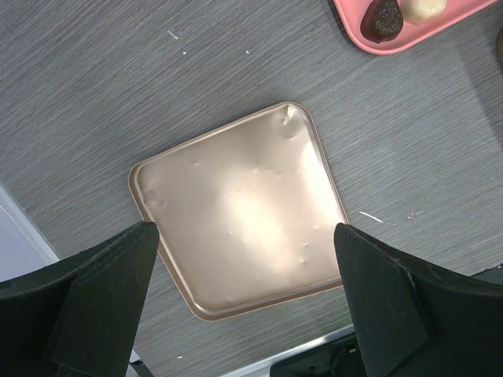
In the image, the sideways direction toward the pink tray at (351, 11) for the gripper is right.
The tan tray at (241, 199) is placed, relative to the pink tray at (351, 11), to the left in this shot.
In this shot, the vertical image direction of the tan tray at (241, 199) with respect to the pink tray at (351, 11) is down.
